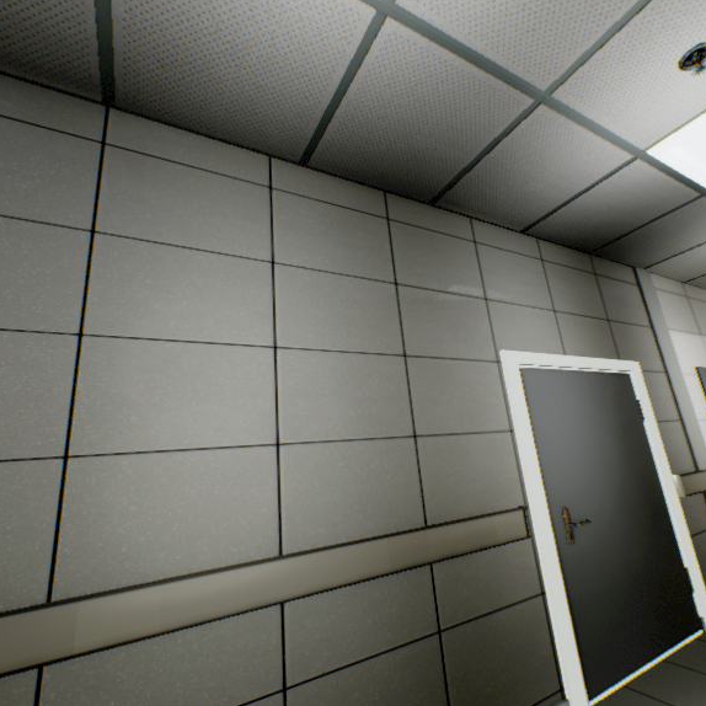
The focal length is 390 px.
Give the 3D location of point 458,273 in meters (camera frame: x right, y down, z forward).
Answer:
(0.78, -0.59, 2.86)

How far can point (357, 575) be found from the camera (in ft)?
6.09

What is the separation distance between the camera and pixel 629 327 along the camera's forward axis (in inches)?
151

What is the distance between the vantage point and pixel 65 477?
1.52 metres

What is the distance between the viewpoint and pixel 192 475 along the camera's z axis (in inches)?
67.3

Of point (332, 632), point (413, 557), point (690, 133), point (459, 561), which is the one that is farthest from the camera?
point (690, 133)

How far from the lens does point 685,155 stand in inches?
101

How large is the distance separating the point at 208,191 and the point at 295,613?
6.87 ft

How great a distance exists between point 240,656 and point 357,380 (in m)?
1.30

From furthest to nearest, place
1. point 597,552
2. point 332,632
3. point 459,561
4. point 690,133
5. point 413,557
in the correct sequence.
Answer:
point 597,552 > point 690,133 > point 459,561 > point 413,557 > point 332,632

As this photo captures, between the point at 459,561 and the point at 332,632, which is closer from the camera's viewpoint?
the point at 332,632

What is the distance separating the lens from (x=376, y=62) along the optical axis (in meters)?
1.82

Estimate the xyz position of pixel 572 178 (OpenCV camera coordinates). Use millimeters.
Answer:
(1563, -1236, 2713)

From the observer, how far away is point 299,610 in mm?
1753

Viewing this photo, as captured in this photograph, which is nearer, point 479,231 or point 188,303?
point 188,303

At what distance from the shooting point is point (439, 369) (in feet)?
8.25

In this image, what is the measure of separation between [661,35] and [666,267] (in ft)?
10.8

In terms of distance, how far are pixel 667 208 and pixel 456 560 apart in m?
3.25

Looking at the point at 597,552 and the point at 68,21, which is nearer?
the point at 68,21

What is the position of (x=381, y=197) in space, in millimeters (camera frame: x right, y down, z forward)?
(207, -1082, 2711)

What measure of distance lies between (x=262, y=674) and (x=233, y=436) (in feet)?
3.15

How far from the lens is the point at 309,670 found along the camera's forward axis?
5.59 feet

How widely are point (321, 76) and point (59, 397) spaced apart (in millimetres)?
1824
